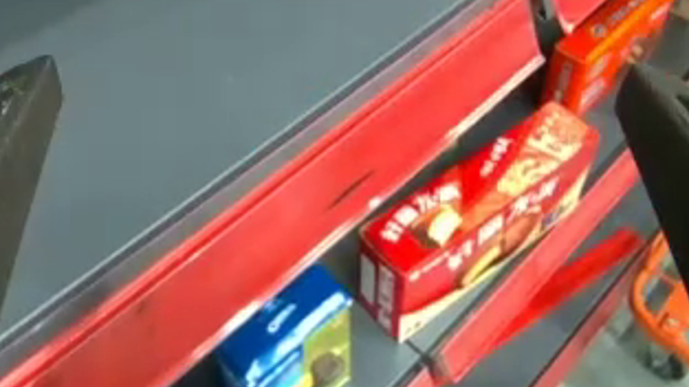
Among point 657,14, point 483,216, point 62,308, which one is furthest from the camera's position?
point 657,14

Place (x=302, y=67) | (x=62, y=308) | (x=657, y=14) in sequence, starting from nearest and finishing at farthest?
(x=62, y=308), (x=302, y=67), (x=657, y=14)

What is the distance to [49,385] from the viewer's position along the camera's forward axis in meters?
0.210

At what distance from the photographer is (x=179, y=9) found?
0.300 metres

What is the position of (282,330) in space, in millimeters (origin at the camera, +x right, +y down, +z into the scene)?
(-45, 96, 523)

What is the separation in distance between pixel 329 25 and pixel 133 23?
82 millimetres

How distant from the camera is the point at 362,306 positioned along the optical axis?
2.150 ft

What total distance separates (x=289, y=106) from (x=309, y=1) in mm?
63

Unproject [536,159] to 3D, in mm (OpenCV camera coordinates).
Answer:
(166, -32, 656)

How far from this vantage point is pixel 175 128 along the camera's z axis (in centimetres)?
25.8

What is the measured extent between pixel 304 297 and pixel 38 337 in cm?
34.1

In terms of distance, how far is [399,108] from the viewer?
0.932ft

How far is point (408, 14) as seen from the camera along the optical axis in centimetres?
30.0

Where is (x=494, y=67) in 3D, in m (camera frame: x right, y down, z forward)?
(0.065, -0.056, 0.320)

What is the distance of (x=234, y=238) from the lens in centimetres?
24.3

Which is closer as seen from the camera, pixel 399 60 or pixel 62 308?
pixel 62 308

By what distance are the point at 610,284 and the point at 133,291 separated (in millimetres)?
807

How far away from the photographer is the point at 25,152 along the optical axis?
0.107 metres

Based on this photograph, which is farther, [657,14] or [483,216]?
[657,14]

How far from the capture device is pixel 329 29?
0.293m

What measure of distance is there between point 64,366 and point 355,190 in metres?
0.120

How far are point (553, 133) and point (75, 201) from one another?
1.707 ft

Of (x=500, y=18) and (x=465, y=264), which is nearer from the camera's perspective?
(x=500, y=18)
